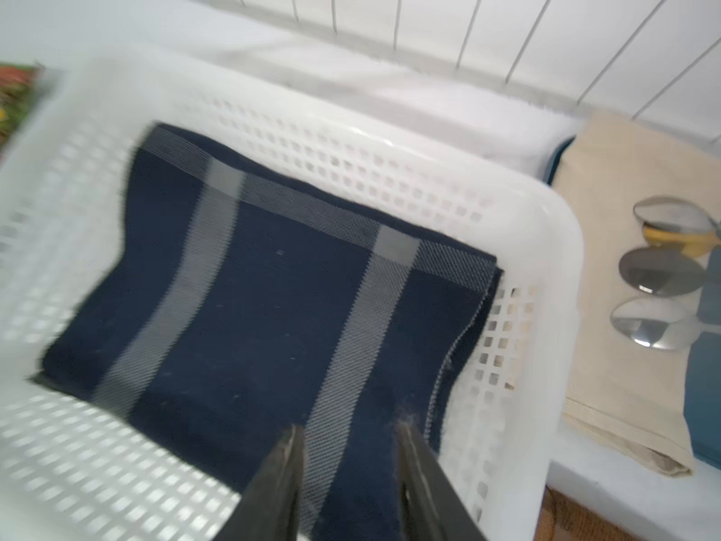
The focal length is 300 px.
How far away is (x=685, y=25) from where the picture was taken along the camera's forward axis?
252mm

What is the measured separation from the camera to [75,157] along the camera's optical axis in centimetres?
21.5

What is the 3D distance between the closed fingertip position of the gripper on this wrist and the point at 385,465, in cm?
14.0

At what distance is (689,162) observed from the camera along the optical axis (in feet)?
0.917

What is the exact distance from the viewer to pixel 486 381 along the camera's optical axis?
0.188 metres

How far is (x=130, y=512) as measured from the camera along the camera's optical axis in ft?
0.568

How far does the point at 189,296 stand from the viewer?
0.828 ft

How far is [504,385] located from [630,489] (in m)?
0.169

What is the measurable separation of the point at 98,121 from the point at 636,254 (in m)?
0.441

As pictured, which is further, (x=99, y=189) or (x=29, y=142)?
(x=99, y=189)

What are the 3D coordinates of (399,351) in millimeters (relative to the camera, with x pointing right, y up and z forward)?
(28, -55, 223)

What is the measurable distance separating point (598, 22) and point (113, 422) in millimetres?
508

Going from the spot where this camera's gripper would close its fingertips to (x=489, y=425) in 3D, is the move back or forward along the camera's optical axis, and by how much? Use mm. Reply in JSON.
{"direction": "forward", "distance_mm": 74}

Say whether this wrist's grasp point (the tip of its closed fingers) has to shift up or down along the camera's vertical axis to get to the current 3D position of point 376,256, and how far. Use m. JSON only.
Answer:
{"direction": "up", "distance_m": 0.061}

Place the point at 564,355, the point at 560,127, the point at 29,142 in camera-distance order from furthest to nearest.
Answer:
the point at 560,127
the point at 29,142
the point at 564,355

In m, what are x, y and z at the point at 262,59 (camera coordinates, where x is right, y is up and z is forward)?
(-0.116, 0.231, 0.353)

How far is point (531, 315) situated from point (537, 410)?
0.048 meters

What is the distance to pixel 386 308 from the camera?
23.0 cm

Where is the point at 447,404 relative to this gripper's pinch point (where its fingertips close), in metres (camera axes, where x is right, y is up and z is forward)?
(0.062, -0.035, 0.116)

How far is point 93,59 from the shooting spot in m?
0.204

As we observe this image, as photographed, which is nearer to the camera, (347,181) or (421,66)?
(347,181)

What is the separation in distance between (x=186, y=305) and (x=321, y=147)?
0.540ft

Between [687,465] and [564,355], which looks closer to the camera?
[564,355]

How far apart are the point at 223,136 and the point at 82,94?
9.2 cm

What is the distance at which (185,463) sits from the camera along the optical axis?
220 millimetres

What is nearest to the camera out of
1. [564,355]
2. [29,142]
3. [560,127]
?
[564,355]

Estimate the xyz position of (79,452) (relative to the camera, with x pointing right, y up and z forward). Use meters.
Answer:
(-0.184, -0.111, 0.192)
